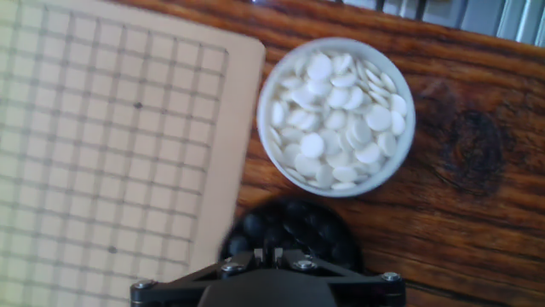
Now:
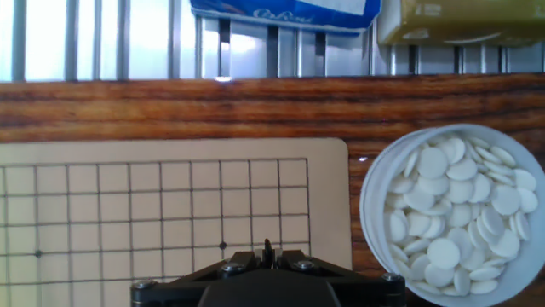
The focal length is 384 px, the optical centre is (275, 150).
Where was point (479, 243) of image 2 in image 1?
[344, 146]
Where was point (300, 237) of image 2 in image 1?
[206, 116]
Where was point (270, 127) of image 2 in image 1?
[202, 15]
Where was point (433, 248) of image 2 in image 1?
[305, 141]
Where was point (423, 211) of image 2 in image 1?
[303, 106]
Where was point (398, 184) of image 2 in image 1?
[288, 79]
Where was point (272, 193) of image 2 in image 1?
[190, 74]
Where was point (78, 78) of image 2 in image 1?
out of view
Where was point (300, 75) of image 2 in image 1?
out of view
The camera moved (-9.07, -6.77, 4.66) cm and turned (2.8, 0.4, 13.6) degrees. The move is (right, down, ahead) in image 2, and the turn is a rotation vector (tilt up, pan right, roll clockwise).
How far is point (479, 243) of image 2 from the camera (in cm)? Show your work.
In image 1: (344, 146)
Lens distortion: small
Corrected for the turn = (344, 146) rotated by (-2.8, -0.4, -13.6) degrees = (341, 149)
Parallax in x = 341 − 479 = -138 px
Pixels from centre = 341 − 275 = 66 px
Depth = (focal length × move right − pixels from centre × move ahead) ÷ parallax = (384 × (-9.07) − 66 × 4.66) ÷ (-138) = (-3482.88 − 307.56) ÷ (-138) = -3790.44 ÷ (-138) = 27.5 cm
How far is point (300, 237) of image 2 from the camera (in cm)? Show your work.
In image 1: (206, 116)
Lens distortion: small
Corrected for the turn = (206, 116) rotated by (-2.8, -0.4, -13.6) degrees = (200, 152)
Parallax in x = 200 − 300 = -100 px
Pixels from centre = 200 − 275 = -75 px
Depth = (focal length × move right − pixels from centre × move ahead) ÷ parallax = (384 × (-9.07) − (-75) × 4.66) ÷ (-100) = (-3482.88 − (-349.5)) ÷ (-100) = -3133.38 ÷ (-100) = 31.3 cm
